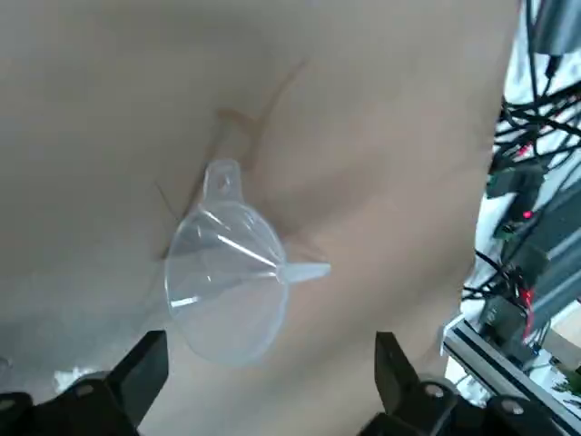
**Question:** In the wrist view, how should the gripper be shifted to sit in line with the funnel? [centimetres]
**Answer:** 3.8 centimetres left, 0.4 centimetres up

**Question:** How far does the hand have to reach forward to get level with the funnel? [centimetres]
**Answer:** 9.3 centimetres

